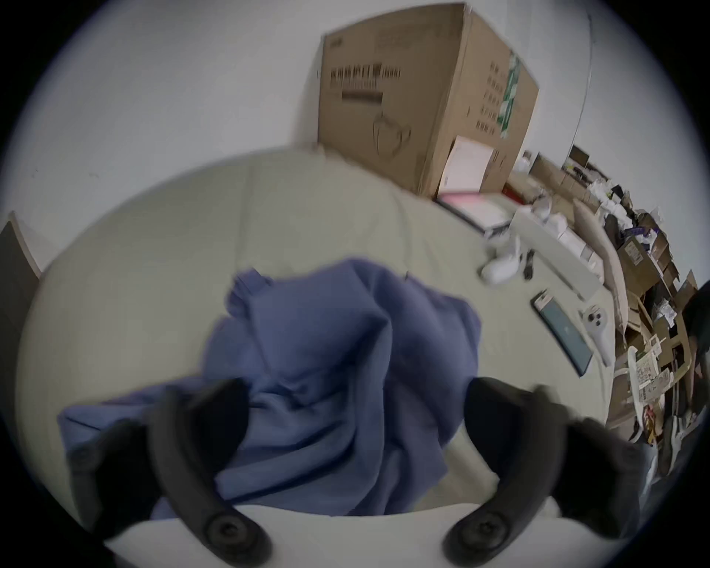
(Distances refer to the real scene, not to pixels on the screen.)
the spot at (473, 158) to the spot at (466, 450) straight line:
591 millimetres
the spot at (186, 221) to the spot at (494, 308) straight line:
556 millimetres
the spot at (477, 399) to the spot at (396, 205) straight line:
400 millimetres
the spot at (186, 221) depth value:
316 millimetres
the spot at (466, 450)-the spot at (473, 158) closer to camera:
the spot at (466, 450)
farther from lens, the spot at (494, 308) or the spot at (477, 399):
the spot at (494, 308)
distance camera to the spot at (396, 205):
410 millimetres
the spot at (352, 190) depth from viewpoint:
437 millimetres
